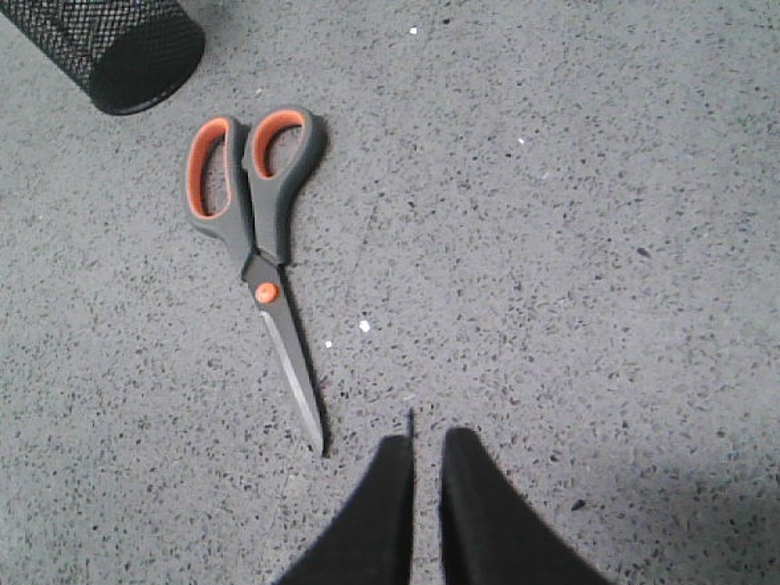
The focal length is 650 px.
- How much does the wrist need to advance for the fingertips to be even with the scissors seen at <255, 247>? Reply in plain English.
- About 0.200 meters along the axis.
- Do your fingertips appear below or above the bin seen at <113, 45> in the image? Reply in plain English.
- In the image, the fingertips are below the bin seen at <113, 45>.
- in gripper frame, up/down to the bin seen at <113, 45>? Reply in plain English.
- You need 0.078 meters up.
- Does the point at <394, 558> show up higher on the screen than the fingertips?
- No.
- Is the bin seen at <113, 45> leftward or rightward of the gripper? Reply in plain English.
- That's left.
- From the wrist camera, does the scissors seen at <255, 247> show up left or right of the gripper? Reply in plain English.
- Hmm, left.
